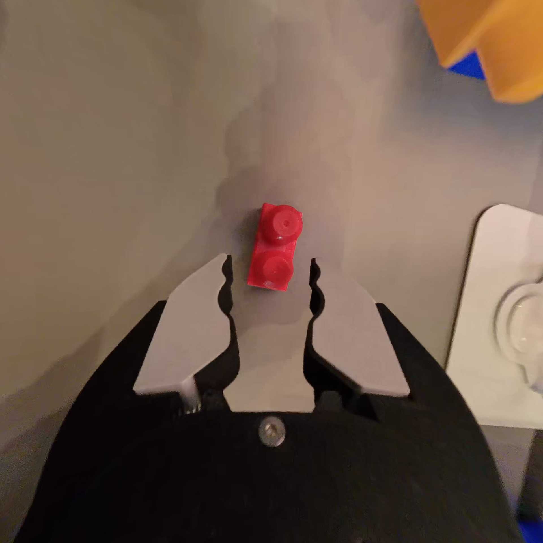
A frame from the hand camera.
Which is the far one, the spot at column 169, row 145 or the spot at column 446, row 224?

The spot at column 446, row 224 is more distant.

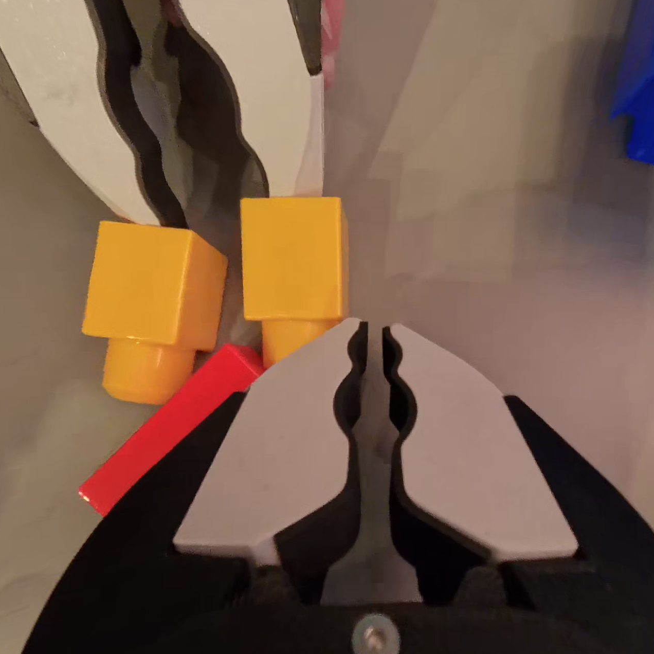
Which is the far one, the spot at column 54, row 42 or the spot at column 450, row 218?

The spot at column 450, row 218 is more distant.

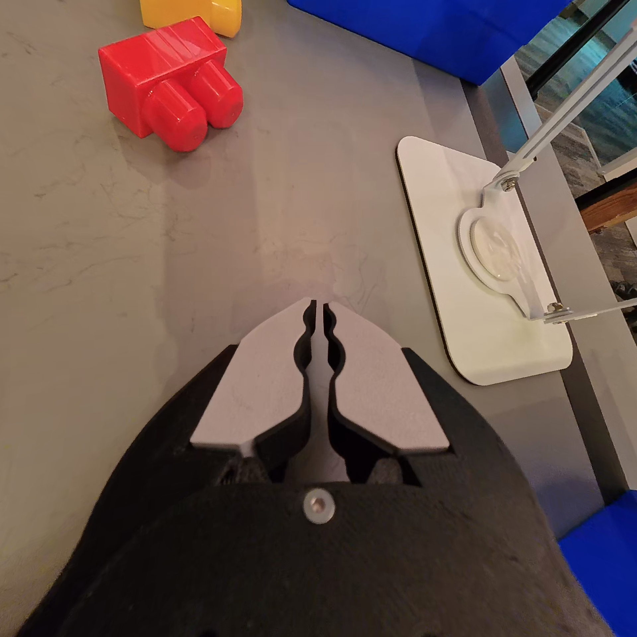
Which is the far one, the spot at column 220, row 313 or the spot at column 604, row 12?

The spot at column 604, row 12 is more distant.

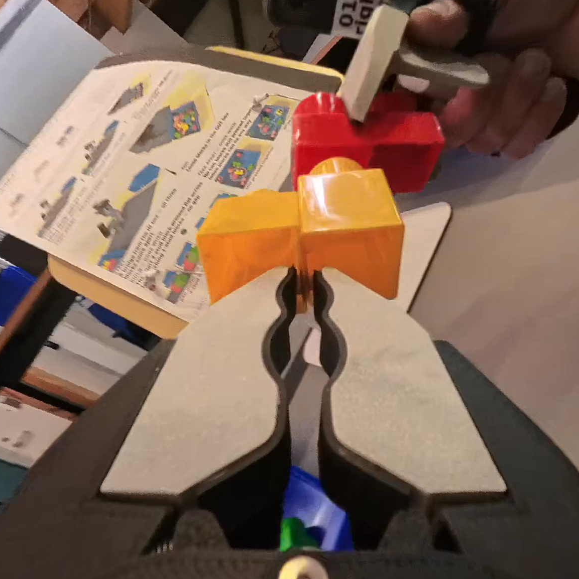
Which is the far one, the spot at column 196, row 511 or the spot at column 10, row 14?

The spot at column 10, row 14 is more distant.

